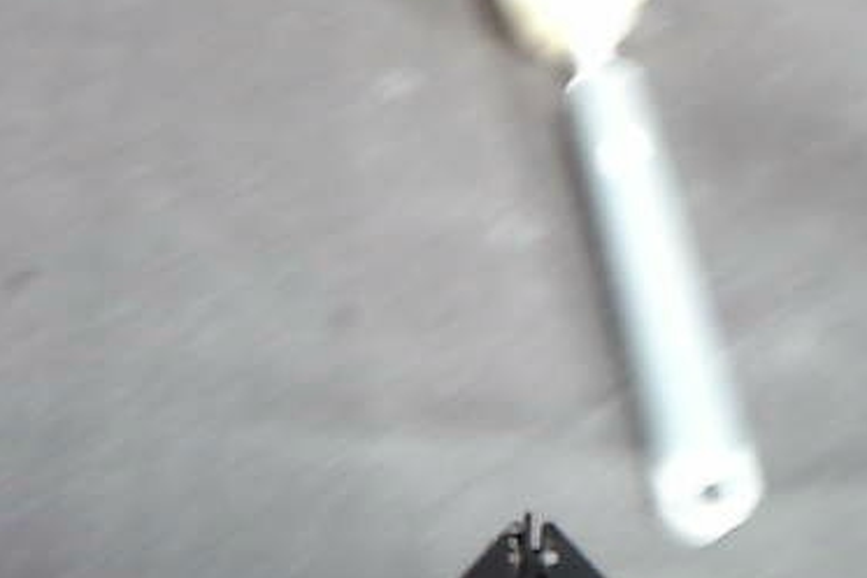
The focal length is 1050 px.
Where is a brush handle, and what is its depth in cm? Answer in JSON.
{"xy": [703, 456], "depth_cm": 24.8}
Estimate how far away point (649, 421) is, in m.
0.263
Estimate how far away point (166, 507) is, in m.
0.210
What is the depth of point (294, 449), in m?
0.229
